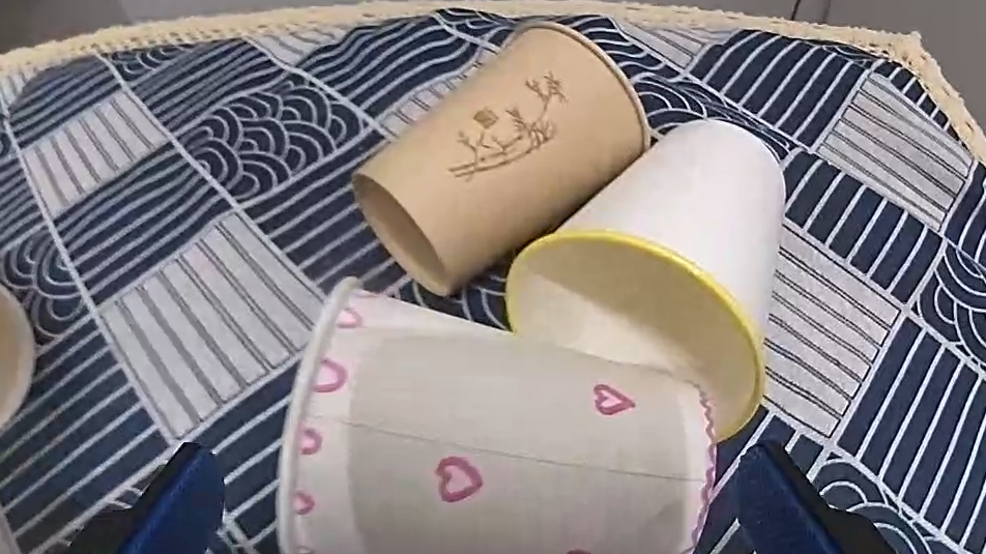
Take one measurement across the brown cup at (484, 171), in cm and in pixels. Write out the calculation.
True size: about 10.3 cm
Opposite edges: (389, 251), (613, 64)
Size in pixels = sqrt((613 - 389)^2 + (251 - 64)^2) = 292 px
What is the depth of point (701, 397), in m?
0.14
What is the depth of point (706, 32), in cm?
31.9
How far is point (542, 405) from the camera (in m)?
0.13
